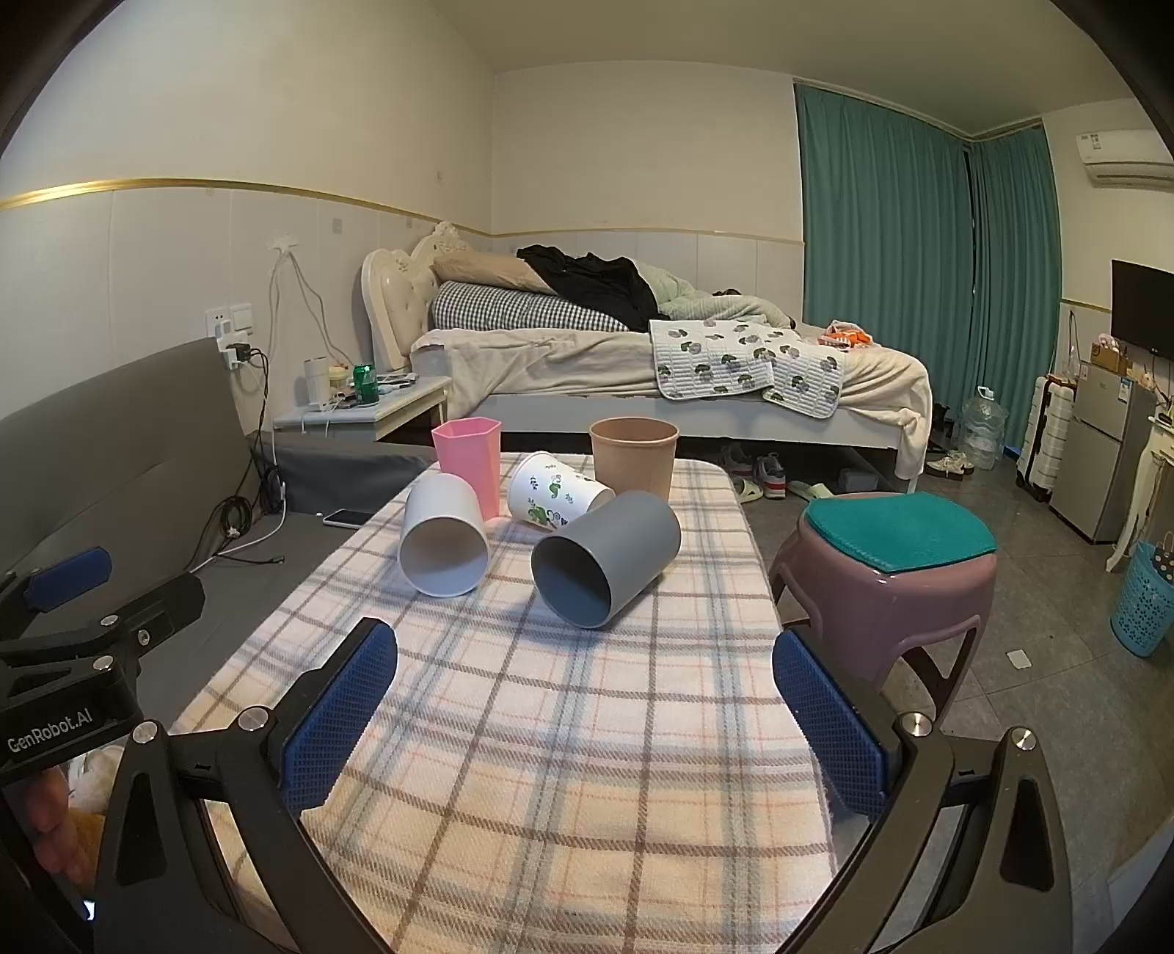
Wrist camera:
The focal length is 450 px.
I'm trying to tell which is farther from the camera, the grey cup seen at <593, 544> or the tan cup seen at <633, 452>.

the tan cup

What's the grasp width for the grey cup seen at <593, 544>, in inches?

about 2.6 inches

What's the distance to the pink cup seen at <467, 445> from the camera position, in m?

about 0.414 metres

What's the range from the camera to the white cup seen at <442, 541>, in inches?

about 14.2 inches

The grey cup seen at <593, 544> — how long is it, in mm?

about 115 millimetres

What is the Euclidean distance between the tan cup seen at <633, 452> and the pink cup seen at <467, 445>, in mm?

about 155 millimetres

